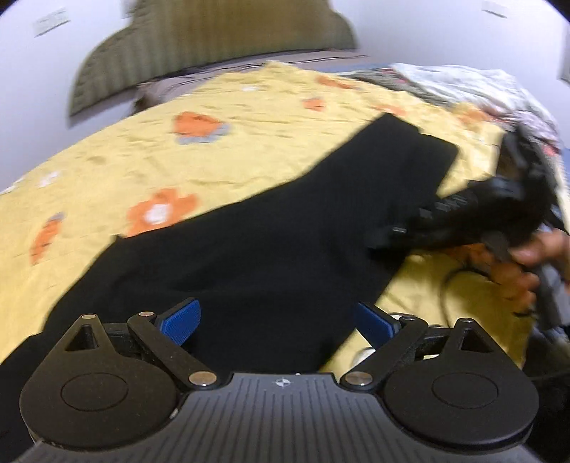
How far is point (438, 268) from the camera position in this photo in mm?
241

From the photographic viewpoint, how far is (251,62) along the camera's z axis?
3.919 feet

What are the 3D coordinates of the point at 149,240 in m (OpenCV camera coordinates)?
(-0.138, 0.000, 0.254)

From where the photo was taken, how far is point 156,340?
0.08 meters

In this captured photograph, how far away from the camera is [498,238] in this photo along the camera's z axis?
0.17 meters

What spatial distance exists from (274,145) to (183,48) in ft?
3.80

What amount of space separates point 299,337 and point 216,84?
834 mm

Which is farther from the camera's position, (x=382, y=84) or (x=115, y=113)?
(x=115, y=113)

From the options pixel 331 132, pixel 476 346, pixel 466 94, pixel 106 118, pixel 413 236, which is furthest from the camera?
pixel 106 118

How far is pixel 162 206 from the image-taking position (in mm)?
314

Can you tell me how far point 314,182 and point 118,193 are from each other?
28.3 centimetres

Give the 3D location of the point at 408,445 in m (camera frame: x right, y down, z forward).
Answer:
(0.024, 0.039, 0.036)

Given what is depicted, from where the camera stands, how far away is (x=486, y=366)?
0.05m

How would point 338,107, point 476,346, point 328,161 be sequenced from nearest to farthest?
1. point 476,346
2. point 328,161
3. point 338,107

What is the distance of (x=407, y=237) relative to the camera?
21.8cm

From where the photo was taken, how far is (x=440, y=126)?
52.1 centimetres

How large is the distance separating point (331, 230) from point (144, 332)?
0.22 metres

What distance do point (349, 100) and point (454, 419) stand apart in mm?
694

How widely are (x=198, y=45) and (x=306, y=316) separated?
1.47 meters

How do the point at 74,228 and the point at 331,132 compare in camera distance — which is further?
the point at 331,132

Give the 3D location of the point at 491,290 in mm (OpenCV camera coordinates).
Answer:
(225, 53, 218)

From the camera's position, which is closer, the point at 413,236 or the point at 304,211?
the point at 413,236

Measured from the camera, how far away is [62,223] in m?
0.30
